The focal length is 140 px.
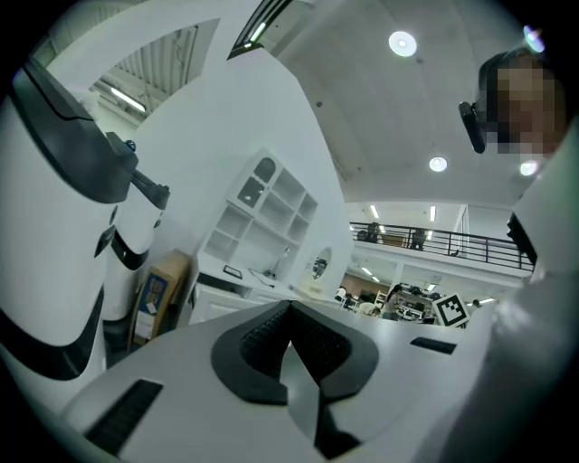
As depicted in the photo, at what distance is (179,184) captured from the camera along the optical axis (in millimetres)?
1022

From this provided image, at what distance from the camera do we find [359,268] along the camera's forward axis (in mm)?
5648

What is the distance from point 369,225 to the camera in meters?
4.878

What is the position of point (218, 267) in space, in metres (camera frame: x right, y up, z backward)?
(-0.541, -0.267, -0.956)

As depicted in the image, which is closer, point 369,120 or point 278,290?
point 278,290

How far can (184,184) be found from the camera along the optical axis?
104.7cm

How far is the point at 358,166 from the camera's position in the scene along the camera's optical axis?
15.780 ft

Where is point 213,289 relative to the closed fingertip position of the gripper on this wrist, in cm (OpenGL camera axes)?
(-52.9, -34.0, -71.0)

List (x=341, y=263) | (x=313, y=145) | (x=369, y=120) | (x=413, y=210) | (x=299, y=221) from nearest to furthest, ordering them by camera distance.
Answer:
(x=299, y=221)
(x=313, y=145)
(x=341, y=263)
(x=369, y=120)
(x=413, y=210)

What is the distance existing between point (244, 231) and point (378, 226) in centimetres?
513.6

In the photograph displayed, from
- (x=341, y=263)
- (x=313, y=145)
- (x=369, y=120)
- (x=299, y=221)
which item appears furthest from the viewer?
(x=369, y=120)

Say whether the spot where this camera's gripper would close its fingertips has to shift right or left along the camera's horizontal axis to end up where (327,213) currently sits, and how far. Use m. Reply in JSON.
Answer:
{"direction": "right", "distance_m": 0.653}

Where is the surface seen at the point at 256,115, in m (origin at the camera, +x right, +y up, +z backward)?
(-0.404, 1.430, -1.343)

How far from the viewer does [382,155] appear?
13.025ft

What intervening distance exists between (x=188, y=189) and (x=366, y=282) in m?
8.131

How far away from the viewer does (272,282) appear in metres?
1.389

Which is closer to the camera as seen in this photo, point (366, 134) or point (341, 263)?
point (341, 263)

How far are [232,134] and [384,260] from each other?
5055mm

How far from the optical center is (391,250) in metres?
3.764

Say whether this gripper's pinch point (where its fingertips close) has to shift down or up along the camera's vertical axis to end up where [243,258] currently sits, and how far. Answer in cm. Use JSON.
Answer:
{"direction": "down", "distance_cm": 24.0}

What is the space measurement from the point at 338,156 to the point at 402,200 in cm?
287.2

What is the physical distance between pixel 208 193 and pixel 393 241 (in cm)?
552.8

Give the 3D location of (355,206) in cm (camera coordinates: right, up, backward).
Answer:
(283.0, 109.5, -544.7)

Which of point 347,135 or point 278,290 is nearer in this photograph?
point 278,290

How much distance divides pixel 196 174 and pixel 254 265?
1160mm

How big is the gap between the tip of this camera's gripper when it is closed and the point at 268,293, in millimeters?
1006

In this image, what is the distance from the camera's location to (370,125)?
3.321 m
